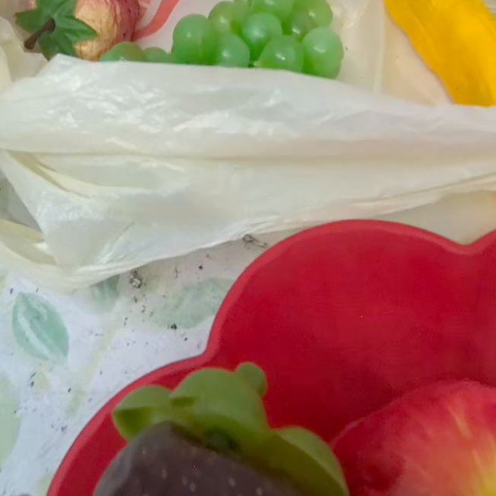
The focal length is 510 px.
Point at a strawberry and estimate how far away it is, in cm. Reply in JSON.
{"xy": [79, 18], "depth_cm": 25.2}
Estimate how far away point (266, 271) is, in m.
0.165
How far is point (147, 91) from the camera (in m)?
0.161
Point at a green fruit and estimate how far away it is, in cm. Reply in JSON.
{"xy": [283, 53], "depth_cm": 21.6}
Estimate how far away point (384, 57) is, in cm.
27.3
